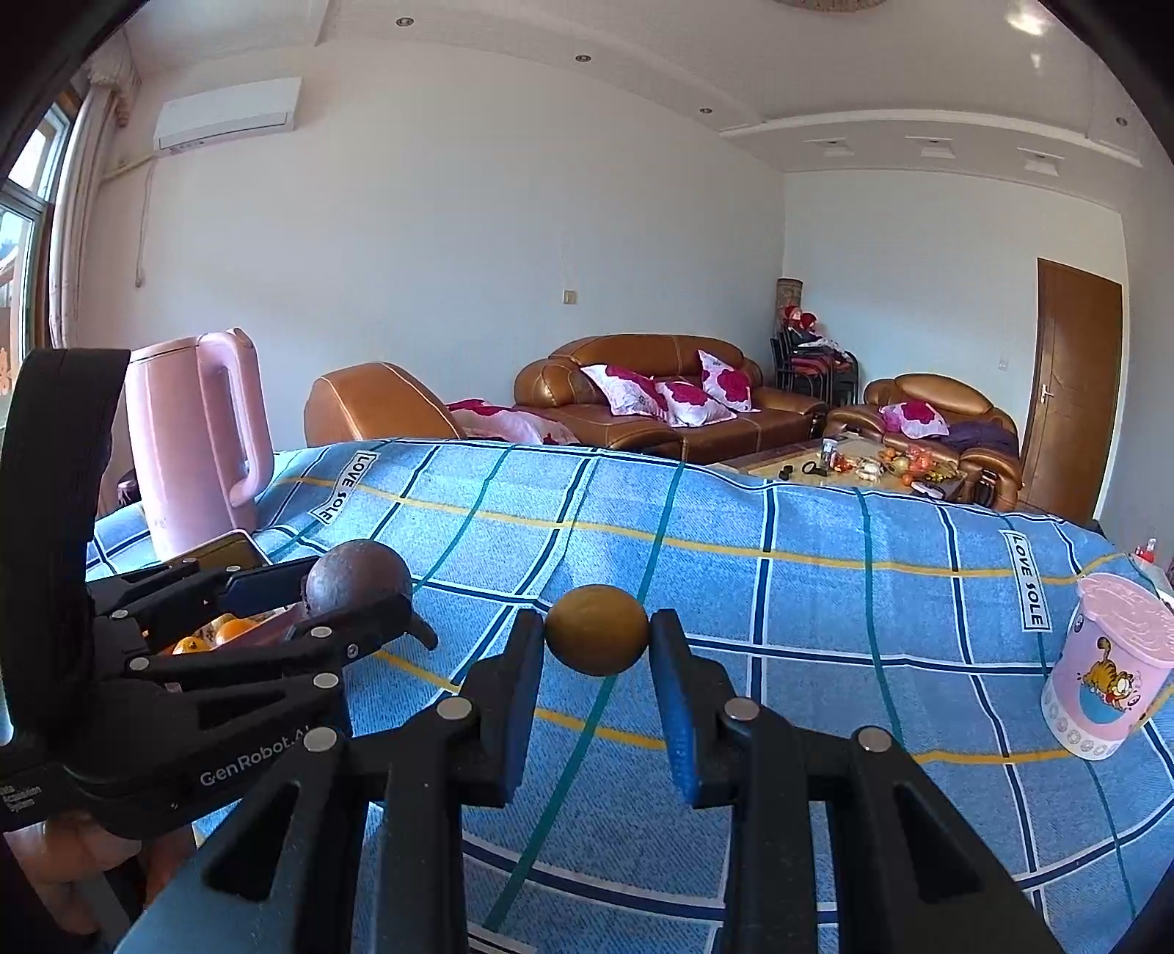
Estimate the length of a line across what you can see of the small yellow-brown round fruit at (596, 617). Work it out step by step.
True size ≈ 2.5 cm
Edges: (596, 584), (596, 675)
Size in pixels = 675 - 584 = 91 px
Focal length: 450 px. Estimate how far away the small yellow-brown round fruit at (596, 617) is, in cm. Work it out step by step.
Depth = focal length × true size / size in pixels = 450 × 2.5 / 91 = 12.4 cm
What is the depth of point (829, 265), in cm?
339.6
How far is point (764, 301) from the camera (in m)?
3.72
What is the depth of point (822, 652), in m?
0.23
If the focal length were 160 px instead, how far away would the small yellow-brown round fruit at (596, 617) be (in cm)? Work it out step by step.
Depth = focal length × true size / size in pixels = 160 × 2.5 / 91 = 4.4 cm
